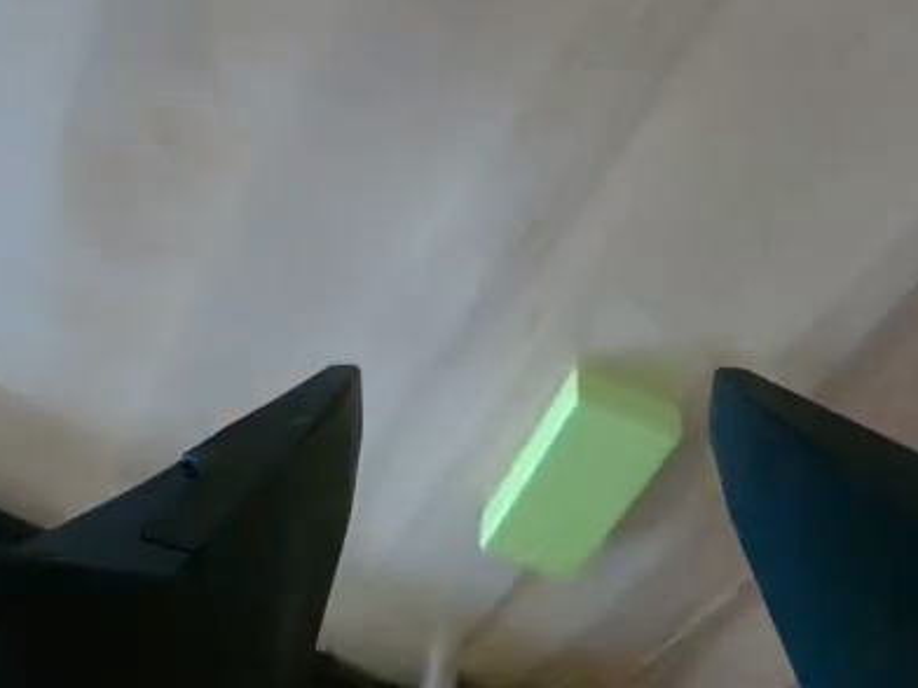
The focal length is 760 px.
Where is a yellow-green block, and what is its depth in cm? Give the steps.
Pixel: (603, 441)
Endpoints: (525, 443), (626, 507)
Size in pixels = sqrt((626 - 525)^2 + (507 - 443)^2) = 120 px
Real size ≈ 3.3 cm
Distance = focal length * real size / size in pixels = 760 * 3.3 / 120 = 20.9 cm
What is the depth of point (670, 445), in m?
0.191
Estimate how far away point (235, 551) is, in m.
0.063
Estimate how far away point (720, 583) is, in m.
0.221
